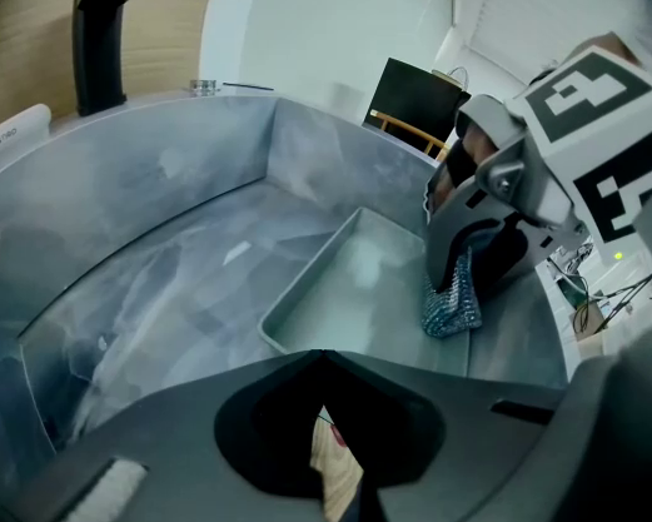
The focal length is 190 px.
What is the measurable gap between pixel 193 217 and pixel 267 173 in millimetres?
147

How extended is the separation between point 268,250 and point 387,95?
0.99 meters

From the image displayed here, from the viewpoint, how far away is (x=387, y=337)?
16.9 cm

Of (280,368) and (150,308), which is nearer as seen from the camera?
(280,368)

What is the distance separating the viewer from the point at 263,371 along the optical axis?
0.07 m

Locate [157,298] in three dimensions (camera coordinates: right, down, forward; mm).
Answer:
(-152, 35, 134)

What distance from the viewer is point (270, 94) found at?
0.20 m

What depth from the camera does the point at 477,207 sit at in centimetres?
9.8

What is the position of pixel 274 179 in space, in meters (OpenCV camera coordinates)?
(-0.085, -0.137, 0.294)

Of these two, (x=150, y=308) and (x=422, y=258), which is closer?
(x=150, y=308)

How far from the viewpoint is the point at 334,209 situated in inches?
10.83

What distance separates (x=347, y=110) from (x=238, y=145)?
120.4cm

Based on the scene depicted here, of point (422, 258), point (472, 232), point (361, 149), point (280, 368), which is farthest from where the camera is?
point (422, 258)

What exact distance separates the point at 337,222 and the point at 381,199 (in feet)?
0.23

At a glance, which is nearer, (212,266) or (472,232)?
(472,232)

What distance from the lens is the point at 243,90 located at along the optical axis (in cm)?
19.8

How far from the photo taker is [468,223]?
4.25 inches

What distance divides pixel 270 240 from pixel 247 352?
0.414 feet

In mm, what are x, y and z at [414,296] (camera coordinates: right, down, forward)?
(106, 42, 212)

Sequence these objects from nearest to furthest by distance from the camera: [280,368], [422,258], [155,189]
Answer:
1. [280,368]
2. [155,189]
3. [422,258]

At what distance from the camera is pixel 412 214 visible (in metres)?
0.22

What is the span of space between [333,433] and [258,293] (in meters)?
0.13

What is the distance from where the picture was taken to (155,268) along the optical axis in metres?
0.15
